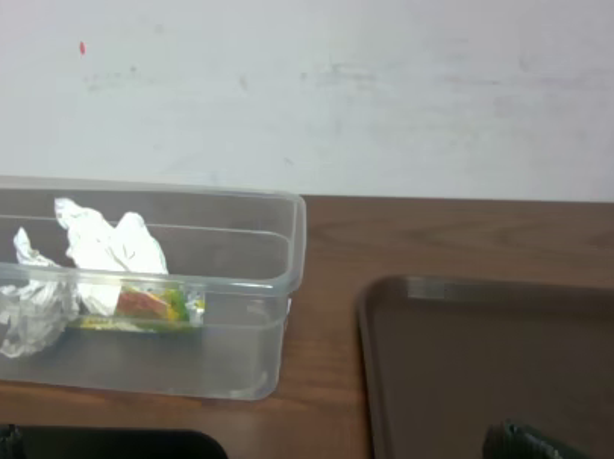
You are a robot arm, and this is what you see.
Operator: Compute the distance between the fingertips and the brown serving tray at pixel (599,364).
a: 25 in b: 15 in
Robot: b
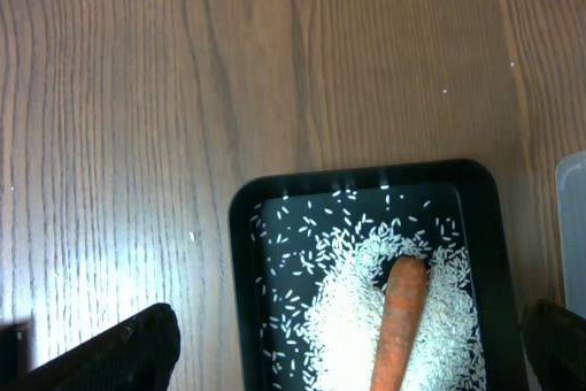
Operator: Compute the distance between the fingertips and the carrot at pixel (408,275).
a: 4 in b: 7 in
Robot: b
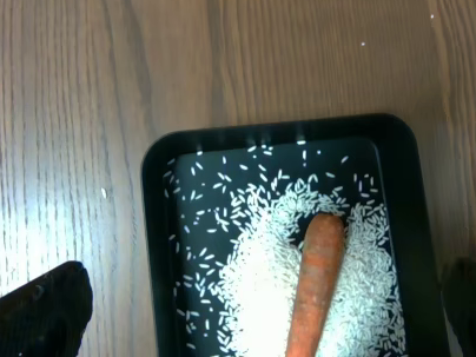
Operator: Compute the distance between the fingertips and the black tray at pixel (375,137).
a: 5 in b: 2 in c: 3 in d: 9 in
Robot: d
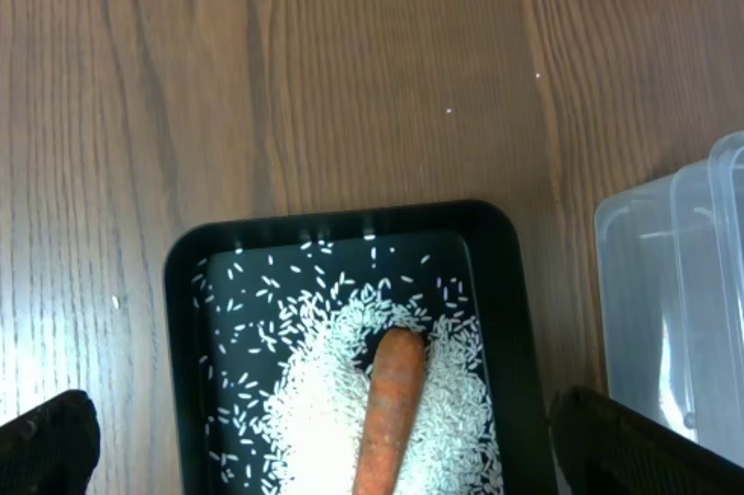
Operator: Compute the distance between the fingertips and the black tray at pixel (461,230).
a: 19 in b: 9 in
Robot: b
